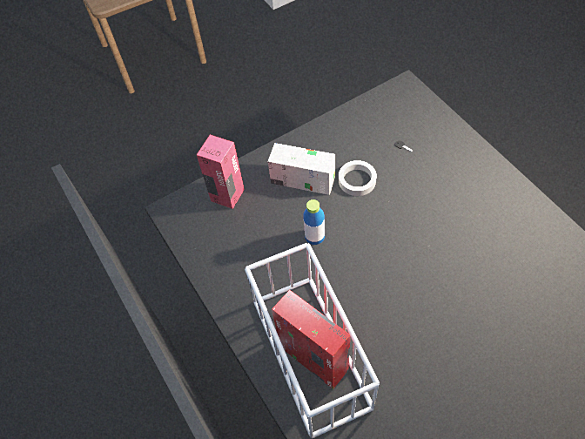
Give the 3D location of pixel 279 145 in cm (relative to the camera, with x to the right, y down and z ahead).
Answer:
(-3.5, -19.3, 155.4)

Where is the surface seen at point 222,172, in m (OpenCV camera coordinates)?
(-0.170, -0.113, 1.441)

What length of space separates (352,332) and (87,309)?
1401 millimetres

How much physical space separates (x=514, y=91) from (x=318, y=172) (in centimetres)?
162.6

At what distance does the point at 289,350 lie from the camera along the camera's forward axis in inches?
51.95

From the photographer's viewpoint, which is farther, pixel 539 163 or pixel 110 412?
pixel 539 163

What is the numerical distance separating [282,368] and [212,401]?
81.3cm

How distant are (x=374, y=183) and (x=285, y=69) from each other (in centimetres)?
148.4

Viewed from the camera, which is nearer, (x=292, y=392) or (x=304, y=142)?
(x=292, y=392)

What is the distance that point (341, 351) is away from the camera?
1158 mm

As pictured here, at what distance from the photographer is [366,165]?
62.74 inches

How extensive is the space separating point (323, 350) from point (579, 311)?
2.132 feet

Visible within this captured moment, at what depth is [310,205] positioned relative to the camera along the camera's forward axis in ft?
4.563

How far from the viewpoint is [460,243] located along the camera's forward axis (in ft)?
4.839

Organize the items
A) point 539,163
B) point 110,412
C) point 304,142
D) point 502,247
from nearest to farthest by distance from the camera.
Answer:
point 502,247, point 304,142, point 110,412, point 539,163

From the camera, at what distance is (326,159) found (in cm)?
152.0

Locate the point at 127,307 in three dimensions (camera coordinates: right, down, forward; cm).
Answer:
(-31.5, 16.9, 114.2)

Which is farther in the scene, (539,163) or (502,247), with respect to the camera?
(539,163)

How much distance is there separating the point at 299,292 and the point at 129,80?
1.776 m

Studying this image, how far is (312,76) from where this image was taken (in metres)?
2.850

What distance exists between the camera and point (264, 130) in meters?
2.683

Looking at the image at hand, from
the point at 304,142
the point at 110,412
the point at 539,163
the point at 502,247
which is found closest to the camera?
the point at 502,247

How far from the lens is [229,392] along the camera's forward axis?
6.724 ft
